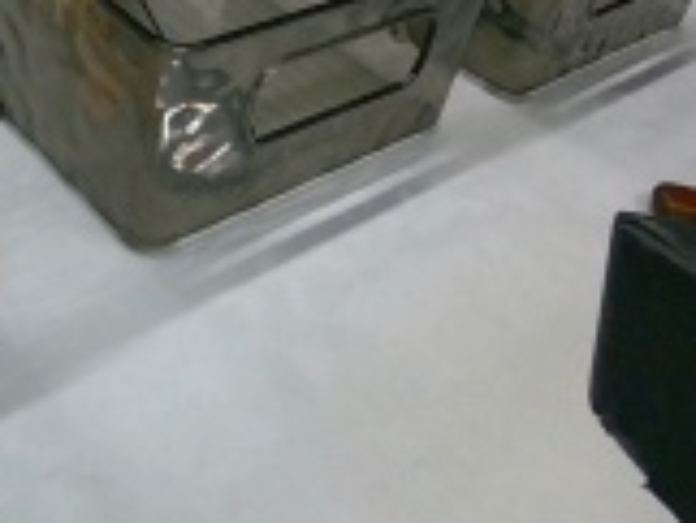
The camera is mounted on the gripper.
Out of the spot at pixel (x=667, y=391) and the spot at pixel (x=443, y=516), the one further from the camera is the spot at pixel (x=443, y=516).
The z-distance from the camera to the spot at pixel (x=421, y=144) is 15 in.
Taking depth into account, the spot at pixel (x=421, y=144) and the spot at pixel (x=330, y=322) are 4 in apart.
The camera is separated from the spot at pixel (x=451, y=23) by 13 in.
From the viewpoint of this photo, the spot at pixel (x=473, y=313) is 12 in away.
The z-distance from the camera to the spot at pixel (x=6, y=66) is 12 in.
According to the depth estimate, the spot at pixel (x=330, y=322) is 11 in from the camera.
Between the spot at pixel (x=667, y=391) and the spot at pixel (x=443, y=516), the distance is 6 in.
